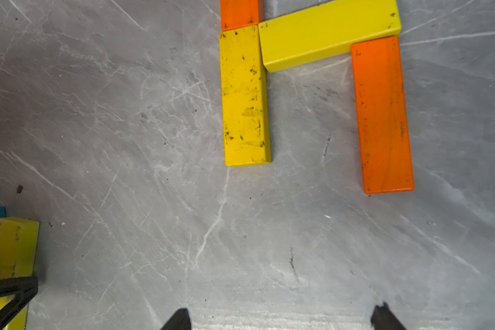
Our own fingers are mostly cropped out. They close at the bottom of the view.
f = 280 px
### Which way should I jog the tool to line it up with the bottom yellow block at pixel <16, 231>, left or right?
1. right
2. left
2.

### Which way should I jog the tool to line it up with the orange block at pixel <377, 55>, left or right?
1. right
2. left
1.

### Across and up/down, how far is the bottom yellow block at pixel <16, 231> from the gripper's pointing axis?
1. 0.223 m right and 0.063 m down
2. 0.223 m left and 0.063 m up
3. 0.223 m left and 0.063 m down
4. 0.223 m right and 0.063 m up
3.

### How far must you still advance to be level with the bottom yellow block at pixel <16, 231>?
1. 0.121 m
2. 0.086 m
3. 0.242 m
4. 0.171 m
1.

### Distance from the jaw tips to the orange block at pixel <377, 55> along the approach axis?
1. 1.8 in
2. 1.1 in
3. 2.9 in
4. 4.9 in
4.

